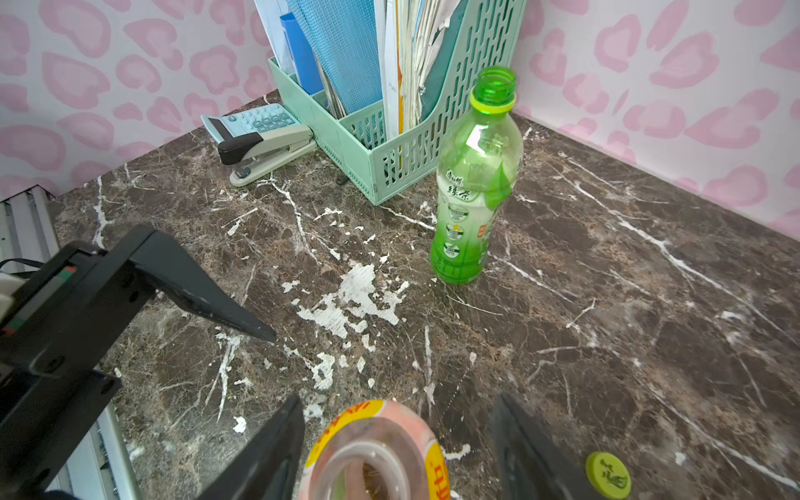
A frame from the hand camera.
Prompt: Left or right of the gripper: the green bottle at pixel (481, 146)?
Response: right

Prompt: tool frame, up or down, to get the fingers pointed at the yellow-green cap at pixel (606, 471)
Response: down

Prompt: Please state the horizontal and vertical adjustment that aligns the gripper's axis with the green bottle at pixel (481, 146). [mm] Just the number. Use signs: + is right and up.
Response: (60, 60)

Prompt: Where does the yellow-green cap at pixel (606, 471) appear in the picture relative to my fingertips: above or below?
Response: below

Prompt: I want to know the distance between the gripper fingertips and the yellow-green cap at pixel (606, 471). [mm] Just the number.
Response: 261

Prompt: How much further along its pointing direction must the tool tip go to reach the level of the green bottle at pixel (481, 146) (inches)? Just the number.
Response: 6.0

